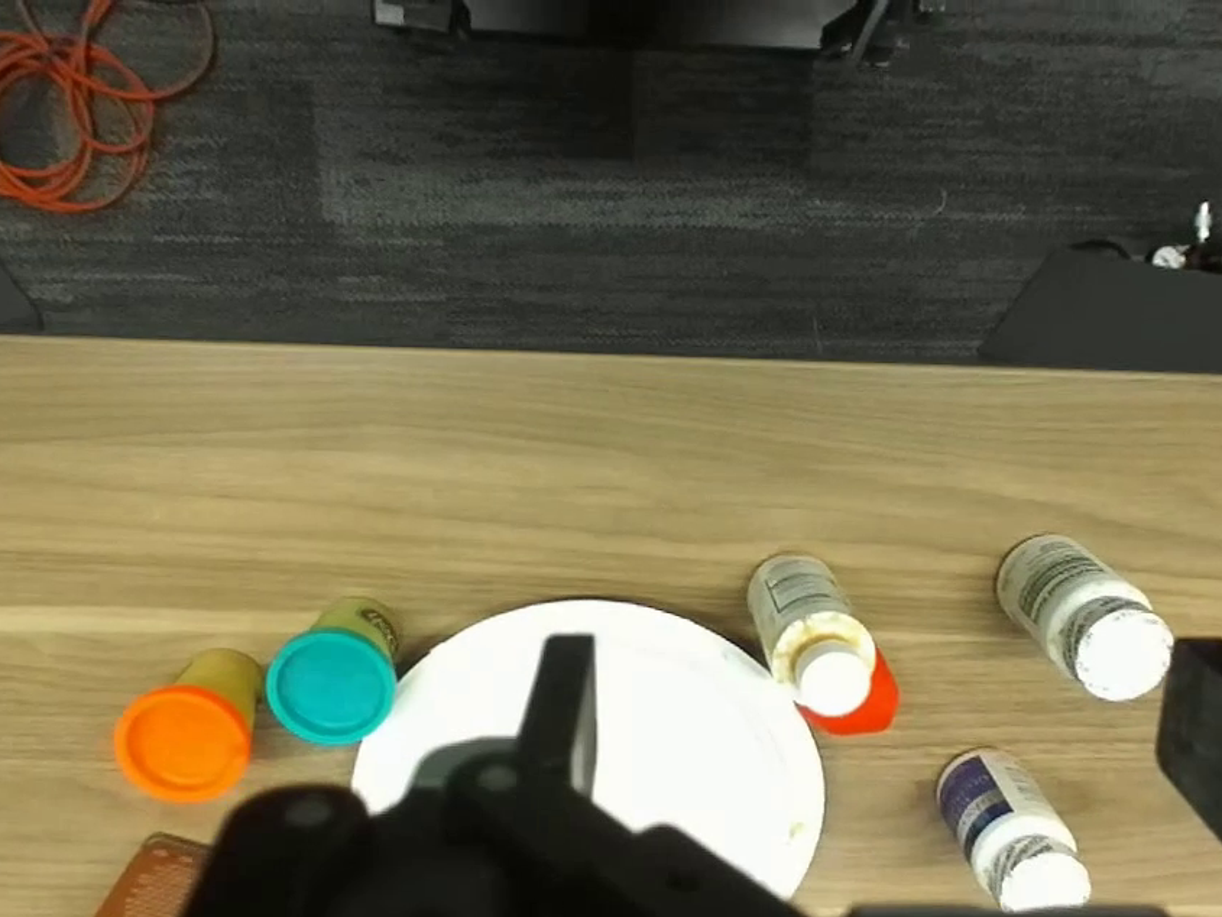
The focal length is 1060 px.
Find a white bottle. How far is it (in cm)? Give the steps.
Location: (1099, 631)
Edges: (1047, 655), (1123, 579)
Apparent span = √((1123 − 1047)² + (655 − 579)²) = 107 px
Real span ≈ 4.3 cm
Distance from the camera = focal length × real span ÷ apparent span = 1060 × 4.3 ÷ 107 = 42.6 cm
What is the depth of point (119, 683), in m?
0.480
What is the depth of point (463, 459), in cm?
45.9
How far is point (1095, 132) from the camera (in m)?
1.486
